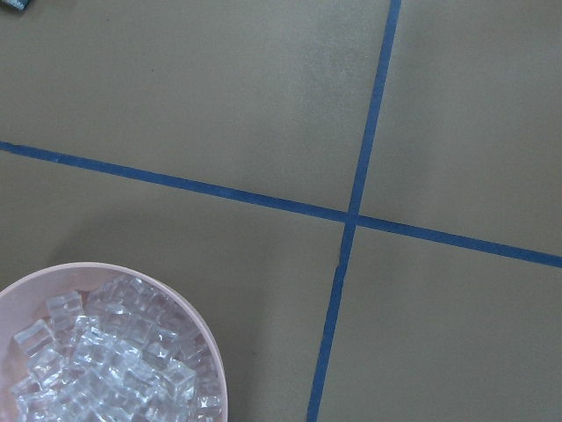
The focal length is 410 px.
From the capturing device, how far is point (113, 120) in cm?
39.7

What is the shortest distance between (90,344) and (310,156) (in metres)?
0.25

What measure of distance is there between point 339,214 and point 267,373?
0.16 metres

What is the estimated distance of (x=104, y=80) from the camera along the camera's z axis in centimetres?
40.1

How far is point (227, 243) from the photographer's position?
0.38 m

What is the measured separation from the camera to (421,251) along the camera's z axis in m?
0.38

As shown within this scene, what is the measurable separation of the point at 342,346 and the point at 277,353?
0.06 m

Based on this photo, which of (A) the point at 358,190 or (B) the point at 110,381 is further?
(A) the point at 358,190

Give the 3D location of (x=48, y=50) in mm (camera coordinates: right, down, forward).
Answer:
(-234, -160, 406)

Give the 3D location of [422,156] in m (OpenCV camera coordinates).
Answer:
(0.133, -0.050, 0.383)

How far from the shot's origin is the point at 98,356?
1.049ft

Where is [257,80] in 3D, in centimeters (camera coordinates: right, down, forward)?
(-2.4, -12.6, 39.5)

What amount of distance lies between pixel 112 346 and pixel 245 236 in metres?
0.14

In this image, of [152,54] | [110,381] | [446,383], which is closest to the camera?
[110,381]

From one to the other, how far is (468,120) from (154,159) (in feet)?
0.99

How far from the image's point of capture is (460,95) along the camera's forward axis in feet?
1.27

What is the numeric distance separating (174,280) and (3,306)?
0.13 m

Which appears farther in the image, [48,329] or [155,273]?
[155,273]

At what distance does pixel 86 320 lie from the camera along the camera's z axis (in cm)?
33.5

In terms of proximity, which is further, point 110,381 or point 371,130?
point 371,130

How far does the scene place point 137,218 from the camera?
38.7 cm

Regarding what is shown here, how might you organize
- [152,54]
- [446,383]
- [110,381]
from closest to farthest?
[110,381], [446,383], [152,54]

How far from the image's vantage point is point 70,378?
0.32 metres
